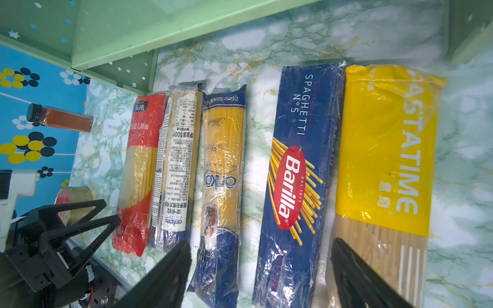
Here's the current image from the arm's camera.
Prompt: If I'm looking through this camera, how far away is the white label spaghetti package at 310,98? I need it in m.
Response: 0.194

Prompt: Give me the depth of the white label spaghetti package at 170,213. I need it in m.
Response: 0.275

